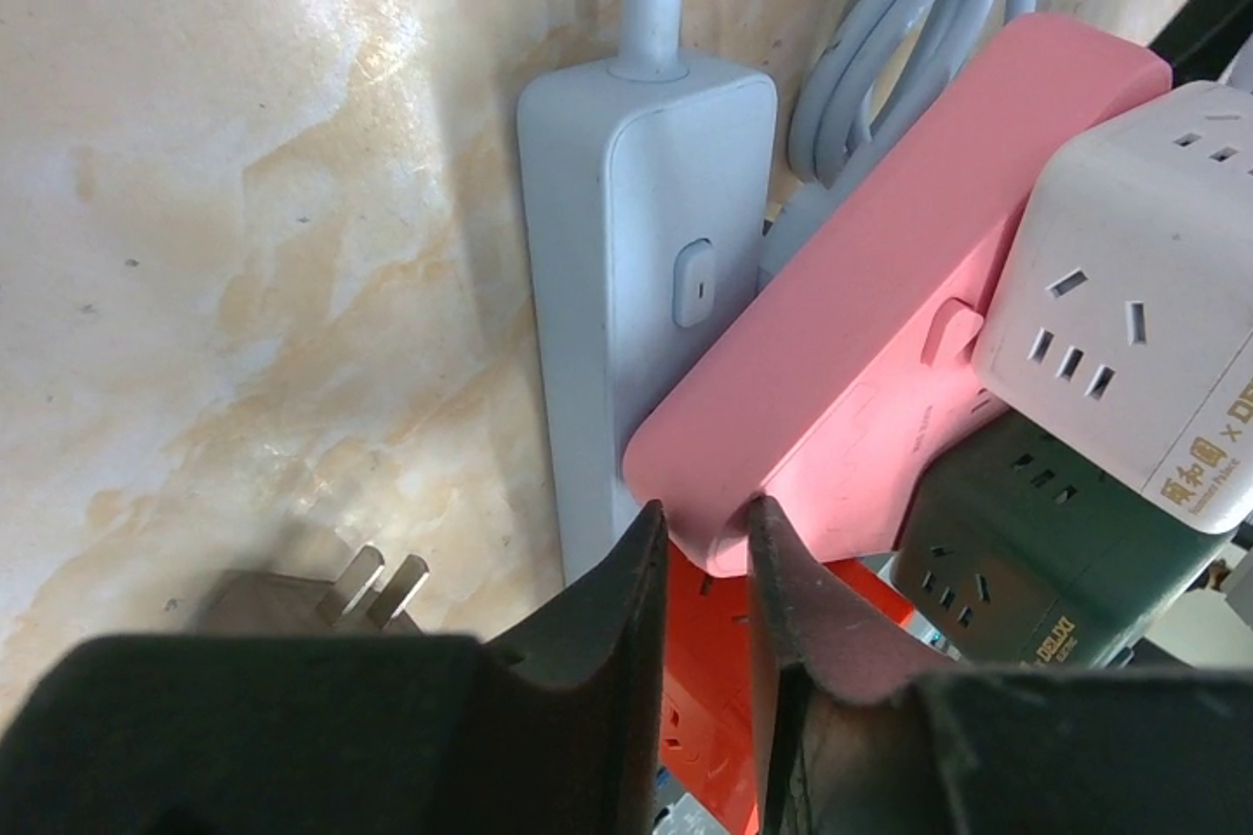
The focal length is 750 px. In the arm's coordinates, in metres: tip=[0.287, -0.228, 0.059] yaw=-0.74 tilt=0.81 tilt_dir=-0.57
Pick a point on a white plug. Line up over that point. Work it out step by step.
White plug: pixel (1215, 286)
Where the gripper would land: (705, 512)
Gap right in the image ≈ 0.058 m
Gap up in the image ≈ 0.052 m
Image right, in the arm's axes = (cos(yaw), sin(yaw)) = (cos(-0.74), sin(-0.74)) = (0.738, -0.674)
Image up, in the arm's axes = (-sin(yaw), cos(yaw)) = (0.674, 0.738)
Move = gap right × image right + gap up × image up = 0.058 × (0.738, -0.674) + 0.052 × (0.674, 0.738) = (0.078, -0.001) m
Target = tip + move = (0.287, -0.228) + (0.078, -0.001) = (0.365, -0.229) m
Distance to move = √(0.078² + (-0.001)²) = 0.078 m
Already lined up (within 0.02 m)? 0.078 ≥ 0.02, so no
